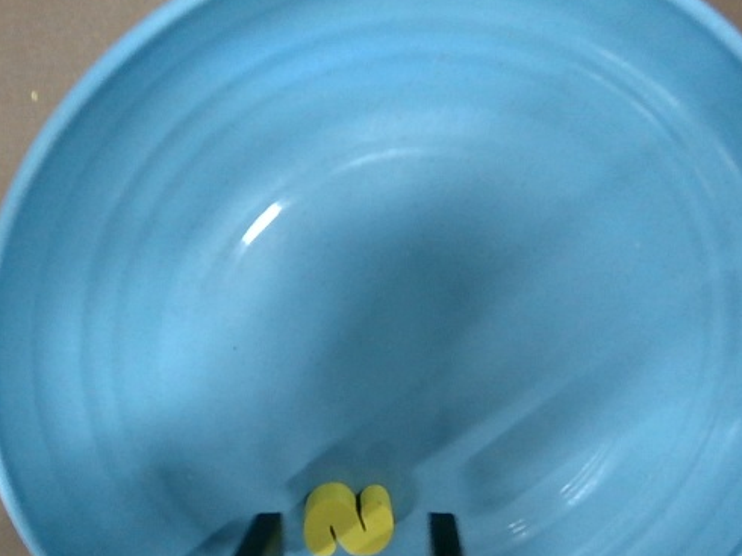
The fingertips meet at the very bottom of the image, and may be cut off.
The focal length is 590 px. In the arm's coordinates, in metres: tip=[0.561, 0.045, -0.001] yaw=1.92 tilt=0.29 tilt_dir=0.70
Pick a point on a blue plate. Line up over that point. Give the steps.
Blue plate: at (468, 232)
Where the gripper would land: (354, 545)
Error right in the picture ≈ 0.031 m
Error up in the picture ≈ 0.086 m
Picture right, in the arm's axes = (cos(yaw), sin(yaw)) = (cos(1.92), sin(1.92)) = (-0.342, 0.940)
Picture up, in the arm's axes = (-sin(yaw), cos(yaw)) = (-0.940, -0.342)
Move = error right × picture right + error up × picture up = 0.031 × (-0.342, 0.940) + 0.086 × (-0.940, -0.342) = (-0.091, 0.000) m
Target = tip + move = (0.561, 0.045) + (-0.091, 0.000) = (0.470, 0.045) m
Length of the move = √((-0.091)² + 0.000²) = 0.091 m
Lined up before the move (within 0.02 m)? 0.091 ≥ 0.02, so no
